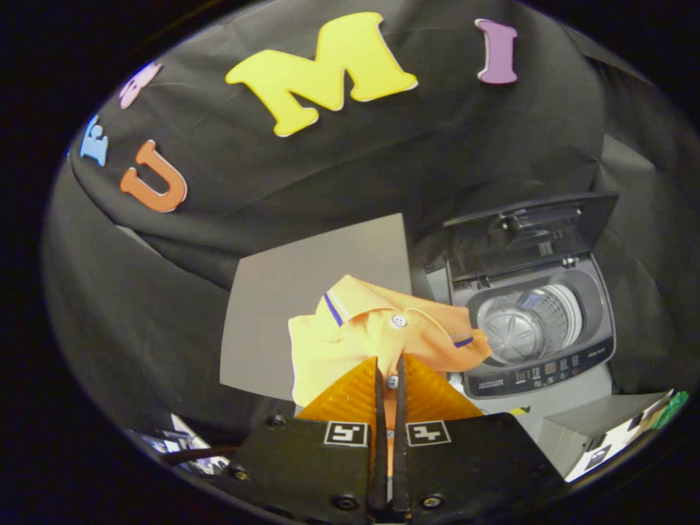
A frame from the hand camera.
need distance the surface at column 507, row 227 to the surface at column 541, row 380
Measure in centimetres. 37.2
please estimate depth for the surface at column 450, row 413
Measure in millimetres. 68
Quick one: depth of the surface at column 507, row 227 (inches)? 11.8
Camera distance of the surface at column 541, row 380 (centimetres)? 29.2
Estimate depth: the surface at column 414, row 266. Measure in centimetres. 32.2
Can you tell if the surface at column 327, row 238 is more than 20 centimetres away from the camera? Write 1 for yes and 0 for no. 1
